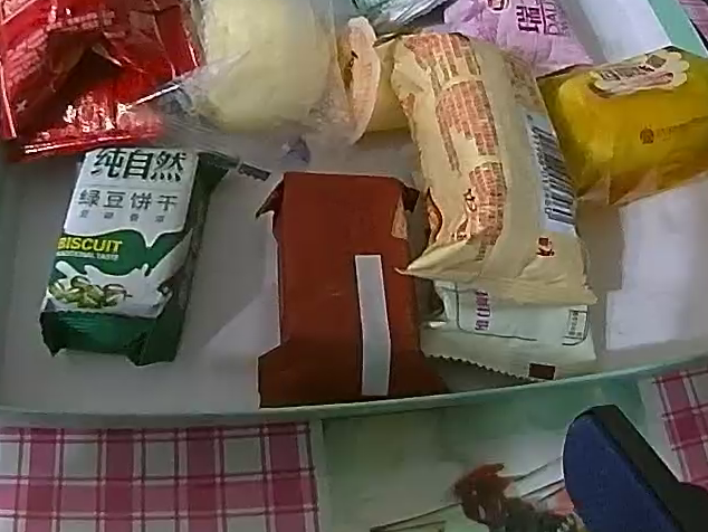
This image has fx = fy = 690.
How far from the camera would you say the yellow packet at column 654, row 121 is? Its depth is about 21.1 cm.
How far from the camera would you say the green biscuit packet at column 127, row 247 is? Its depth is about 21.0 cm.
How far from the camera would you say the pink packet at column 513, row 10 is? Its depth is about 24.8 cm.
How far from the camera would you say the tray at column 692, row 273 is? Its depth is about 22.7 cm.
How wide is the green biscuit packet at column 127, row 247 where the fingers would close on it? Close to 4.4 cm.
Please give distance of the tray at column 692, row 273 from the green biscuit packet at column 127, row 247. Looks like 20.6 cm.
